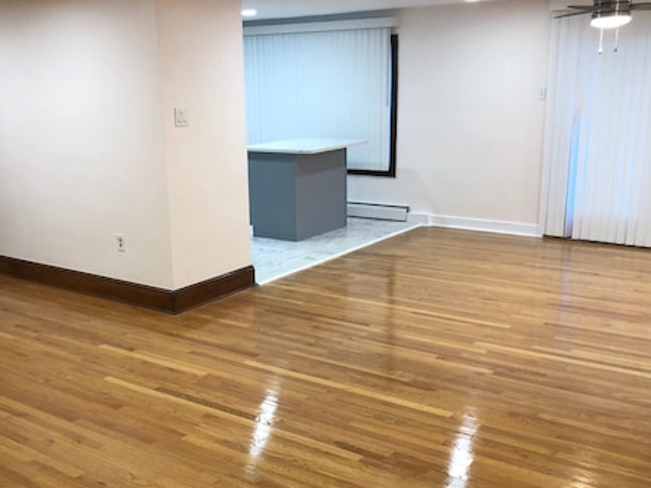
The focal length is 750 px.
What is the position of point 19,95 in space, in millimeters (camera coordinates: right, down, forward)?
(-2257, -1100, 5426)

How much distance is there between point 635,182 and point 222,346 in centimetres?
412

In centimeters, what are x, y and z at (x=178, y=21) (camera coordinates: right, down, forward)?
(-92, -138, 467)

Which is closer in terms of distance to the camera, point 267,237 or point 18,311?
point 18,311

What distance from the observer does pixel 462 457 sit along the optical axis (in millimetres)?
3064

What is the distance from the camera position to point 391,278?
5.84m

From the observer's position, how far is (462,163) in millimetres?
7574

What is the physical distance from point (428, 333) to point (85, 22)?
118 inches

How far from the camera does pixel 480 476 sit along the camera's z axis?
2914 mm

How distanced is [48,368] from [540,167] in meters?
4.91

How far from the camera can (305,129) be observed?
8.60 meters

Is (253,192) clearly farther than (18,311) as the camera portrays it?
Yes

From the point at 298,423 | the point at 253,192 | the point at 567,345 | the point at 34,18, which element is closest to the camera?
the point at 298,423

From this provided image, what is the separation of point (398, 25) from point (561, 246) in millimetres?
2726

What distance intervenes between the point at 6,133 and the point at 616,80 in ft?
16.4

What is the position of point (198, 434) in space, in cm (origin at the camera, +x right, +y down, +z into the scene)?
(-56, 85, 325)

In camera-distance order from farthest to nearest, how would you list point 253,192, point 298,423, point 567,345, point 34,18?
1. point 253,192
2. point 34,18
3. point 567,345
4. point 298,423

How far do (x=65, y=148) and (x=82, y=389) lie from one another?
217 centimetres

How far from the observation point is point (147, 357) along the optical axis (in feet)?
13.7

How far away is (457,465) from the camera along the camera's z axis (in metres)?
3.00

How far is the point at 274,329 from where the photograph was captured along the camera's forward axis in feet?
15.2

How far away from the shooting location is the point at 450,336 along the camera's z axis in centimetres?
452

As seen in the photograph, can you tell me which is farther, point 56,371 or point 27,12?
point 27,12
